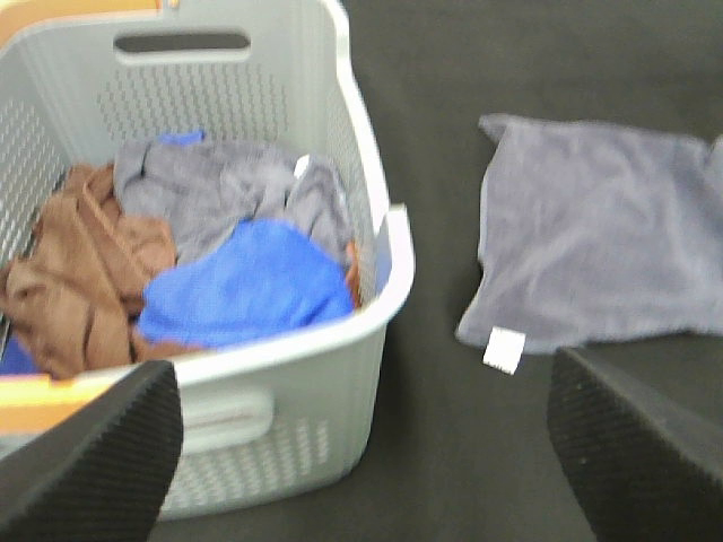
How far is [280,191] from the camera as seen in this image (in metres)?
0.480

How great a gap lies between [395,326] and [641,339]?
0.648 feet

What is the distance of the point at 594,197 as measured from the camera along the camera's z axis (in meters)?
0.557

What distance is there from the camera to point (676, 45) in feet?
2.678

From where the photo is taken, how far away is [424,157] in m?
0.608

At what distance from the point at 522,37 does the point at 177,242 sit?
61.2 cm

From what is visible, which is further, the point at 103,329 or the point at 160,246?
the point at 160,246

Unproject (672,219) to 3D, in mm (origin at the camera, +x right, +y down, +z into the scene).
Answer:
(305, -26, 547)

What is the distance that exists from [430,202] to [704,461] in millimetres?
487

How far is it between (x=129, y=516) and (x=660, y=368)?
43.6 centimetres

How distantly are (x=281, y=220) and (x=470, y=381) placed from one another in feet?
0.638

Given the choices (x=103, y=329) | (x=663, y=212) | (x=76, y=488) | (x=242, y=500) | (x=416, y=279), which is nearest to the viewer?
(x=76, y=488)

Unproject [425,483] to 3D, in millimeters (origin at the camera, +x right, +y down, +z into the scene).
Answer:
(43, 155, 367)

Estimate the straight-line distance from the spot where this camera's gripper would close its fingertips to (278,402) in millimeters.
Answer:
143

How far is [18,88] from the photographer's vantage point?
0.439 metres

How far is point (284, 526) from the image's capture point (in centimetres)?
34.7

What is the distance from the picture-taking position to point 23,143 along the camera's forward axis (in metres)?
0.440

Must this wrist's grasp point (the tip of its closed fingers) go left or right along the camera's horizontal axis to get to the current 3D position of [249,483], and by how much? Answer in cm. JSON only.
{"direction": "left", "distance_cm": 6.3}

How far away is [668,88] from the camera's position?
73.1 cm

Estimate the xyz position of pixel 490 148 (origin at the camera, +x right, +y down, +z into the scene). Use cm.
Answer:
(14.7, -11.0, 62.5)

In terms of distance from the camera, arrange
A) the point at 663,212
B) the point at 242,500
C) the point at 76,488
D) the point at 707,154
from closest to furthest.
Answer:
the point at 76,488 < the point at 242,500 < the point at 663,212 < the point at 707,154

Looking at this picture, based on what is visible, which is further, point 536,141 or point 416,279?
point 536,141

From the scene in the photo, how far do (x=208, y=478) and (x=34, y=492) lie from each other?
0.823ft

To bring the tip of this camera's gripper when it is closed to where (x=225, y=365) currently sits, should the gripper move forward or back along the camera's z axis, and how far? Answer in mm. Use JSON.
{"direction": "forward", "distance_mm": 89}

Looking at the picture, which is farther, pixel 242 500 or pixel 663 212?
pixel 663 212

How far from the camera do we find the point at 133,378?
10.5 centimetres

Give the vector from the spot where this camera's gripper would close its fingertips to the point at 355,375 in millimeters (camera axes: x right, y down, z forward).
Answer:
(-2, 29, 139)
